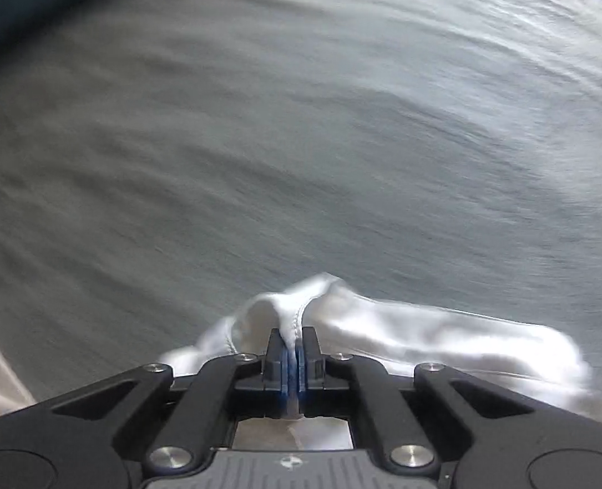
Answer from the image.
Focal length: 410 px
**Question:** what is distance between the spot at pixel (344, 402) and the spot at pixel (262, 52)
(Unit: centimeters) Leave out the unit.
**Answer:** 41.8

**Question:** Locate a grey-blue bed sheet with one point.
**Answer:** (351, 108)

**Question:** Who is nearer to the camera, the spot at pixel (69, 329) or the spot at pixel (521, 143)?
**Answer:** spot at pixel (69, 329)

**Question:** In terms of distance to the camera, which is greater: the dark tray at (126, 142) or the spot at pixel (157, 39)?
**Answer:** not in this picture

